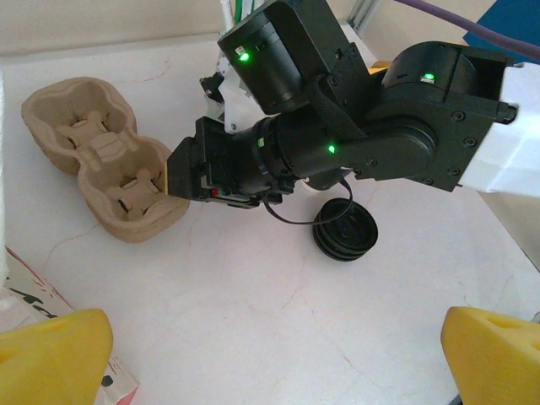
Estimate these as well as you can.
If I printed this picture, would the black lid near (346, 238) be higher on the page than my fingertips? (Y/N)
Y
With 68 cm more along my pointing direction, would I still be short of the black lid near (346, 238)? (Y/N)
N
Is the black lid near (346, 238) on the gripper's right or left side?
right
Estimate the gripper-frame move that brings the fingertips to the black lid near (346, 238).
right 10.4 cm, then down 18.1 cm, then forward 33.8 cm
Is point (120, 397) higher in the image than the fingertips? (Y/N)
N
